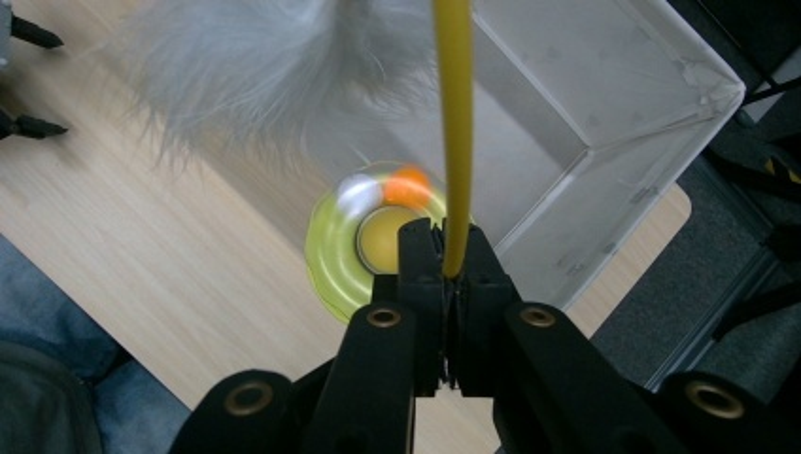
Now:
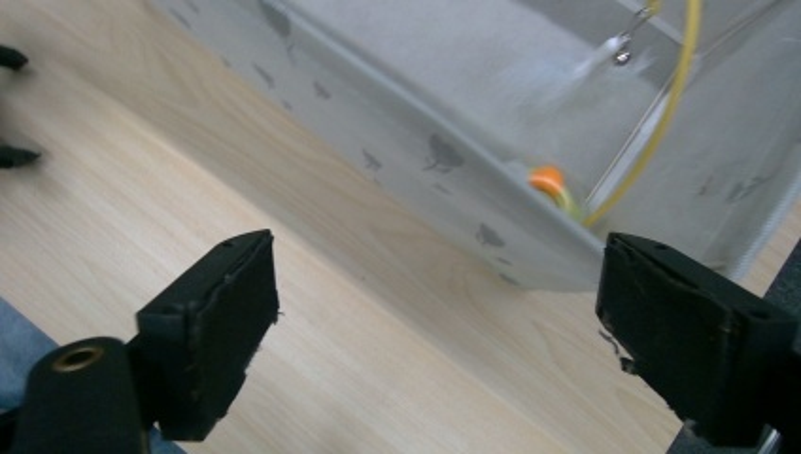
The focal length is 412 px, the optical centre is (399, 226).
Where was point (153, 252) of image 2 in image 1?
[161, 231]
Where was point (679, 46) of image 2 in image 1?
[581, 142]
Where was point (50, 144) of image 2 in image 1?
[74, 123]
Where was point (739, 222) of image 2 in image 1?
[566, 289]
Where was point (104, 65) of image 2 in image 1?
[133, 63]
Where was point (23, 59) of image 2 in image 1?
[59, 42]
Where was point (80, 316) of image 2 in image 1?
[90, 274]
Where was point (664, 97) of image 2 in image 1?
[565, 177]
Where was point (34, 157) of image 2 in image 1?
[62, 132]
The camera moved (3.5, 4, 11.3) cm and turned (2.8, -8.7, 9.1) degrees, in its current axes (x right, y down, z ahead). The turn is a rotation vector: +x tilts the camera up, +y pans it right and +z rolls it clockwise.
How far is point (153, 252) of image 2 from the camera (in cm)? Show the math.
Same point in image 1: (161, 231)
Lens distortion: small
Corrected for the turn = (161, 231) rotated by (-2.8, 8.7, -9.1) degrees = (242, 280)
Parallax in x = 242 − 153 = 89 px
Pixels from centre = 242 − 399 = -157 px
Depth = (focal length × move right − pixels from centre × move ahead) ÷ parallax = (412 × 3.5 − (-157) × 11.3) ÷ 89 = (1442 − (-1774.1)) ÷ 89 = 3216.1 ÷ 89 = 36.1 cm
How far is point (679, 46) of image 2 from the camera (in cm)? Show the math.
Same point in image 1: (581, 142)
Lens distortion: small
Corrected for the turn = (581, 142) rotated by (-2.8, 8.7, -9.1) degrees = (643, 122)
Parallax in y = 122 − 46 = 76 px
Pixels from centre = 122 − 226 = -104 px
Depth = (focal length × move down − pixels from centre × move ahead) ÷ parallax = (412 × 4 − (-104) × 11.3) ÷ 76 = (1648 − (-1175.2)) ÷ 76 = 2823.2 ÷ 76 = 37.1 cm
